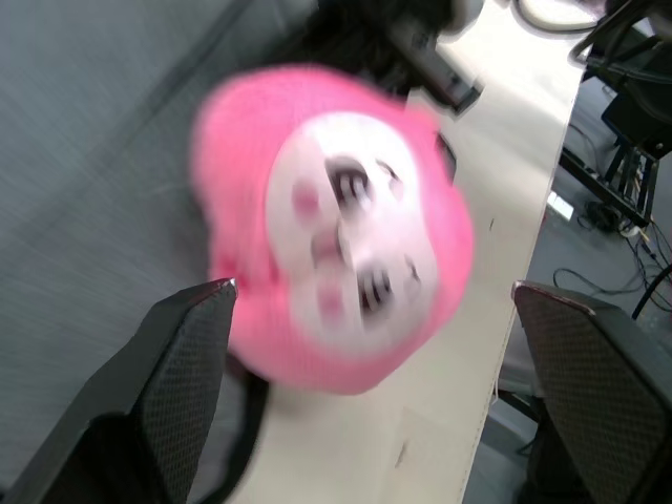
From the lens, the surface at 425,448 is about 18.1 cm away.
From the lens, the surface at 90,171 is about 16.1 cm away.
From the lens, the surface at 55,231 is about 14.8 cm away.
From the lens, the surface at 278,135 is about 11.2 cm away.
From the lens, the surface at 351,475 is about 16.5 cm away.
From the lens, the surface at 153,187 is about 16.9 cm away.
